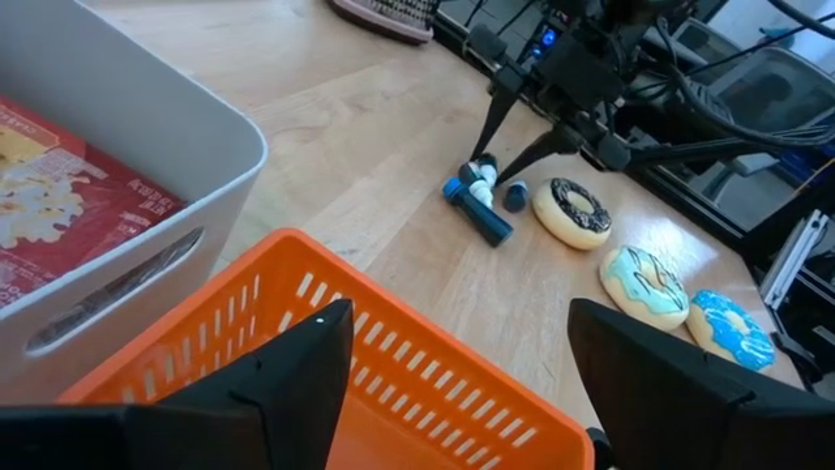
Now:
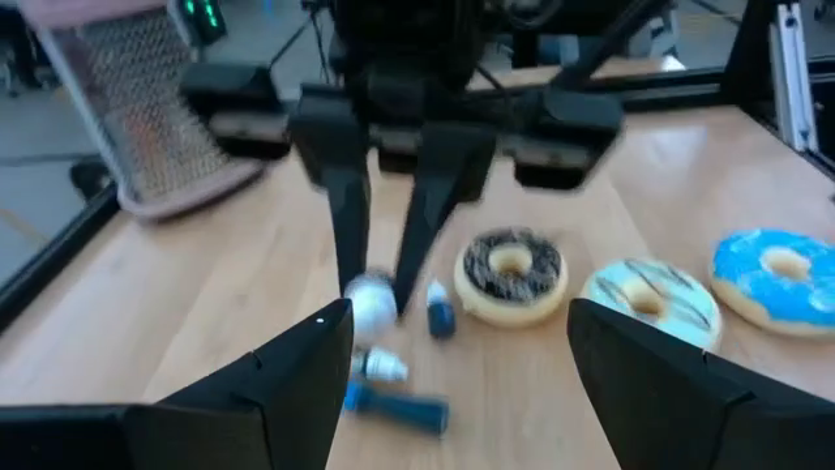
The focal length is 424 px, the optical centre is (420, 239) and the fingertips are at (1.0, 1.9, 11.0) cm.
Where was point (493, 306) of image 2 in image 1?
[559, 213]
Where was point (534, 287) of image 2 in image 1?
[590, 222]
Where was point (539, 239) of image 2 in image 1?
[603, 208]
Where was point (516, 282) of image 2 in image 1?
[581, 213]
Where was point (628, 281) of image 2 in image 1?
[646, 262]
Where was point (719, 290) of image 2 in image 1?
[690, 311]
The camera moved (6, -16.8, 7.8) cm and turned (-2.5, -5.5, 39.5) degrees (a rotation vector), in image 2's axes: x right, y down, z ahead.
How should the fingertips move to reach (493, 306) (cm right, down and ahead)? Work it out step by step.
Match in image 1: (559, 213)
Lens distortion: small
Corrected for the turn = (559, 213) rotated by (2.5, 5.5, -39.5) degrees = (546, 95)
Shift in y = 95 - 306 = -211 px
Pixels from centre = 95 - 239 = -144 px
Depth = (focal length · move down - pixels from centre · move ahead) / shift = (424 · (-16.8) - (-144) · 7.8) / (-211) = (-7123.2 - (-1123.2)) / (-211) = -6000 / (-211) = 28.4 cm
Right of the camera = (x - centre x) · depth / focal length = (493 - 420) · 28.4 / 424 = 4.9 cm
Down from the camera = (y - centre y) · depth / focal length = (306 - 239) · 28.4 / 424 = 4.5 cm
Offset = (right, down, depth) - fingertips = (4.9, 4.5, 28.4) - (1.0, 1.9, 11.0) = (3.9, 2.6, 17.4) cm
Would the fingertips close on that exact spot? no
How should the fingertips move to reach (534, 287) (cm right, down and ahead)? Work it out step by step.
Match in image 1: (590, 222)
Lens distortion: small
Corrected for the turn = (590, 222) rotated by (2.5, 5.5, -39.5) degrees = (578, 80)
Shift in y = 80 - 287 = -207 px
Pixels from centre = 80 - 239 = -159 px
Depth = (focal length · move down - pixels from centre · move ahead) / shift = (424 · (-16.8) - (-159) · 7.8) / (-207) = (-7123.2 - (-1240.2)) / (-207) = -5883 / (-207) = 28.4 cm
Right of the camera = (x - centre x) · depth / focal length = (534 - 420) · 28.4 / 424 = 7.6 cm
Down from the camera = (y - centre y) · depth / focal length = (287 - 239) · 28.4 / 424 = 3.2 cm
Offset = (right, down, depth) - fingertips = (7.6, 3.2, 28.4) - (1.0, 1.9, 11.0) = (6.6, 1.3, 17.4) cm
Would the fingertips close on that exact spot? no
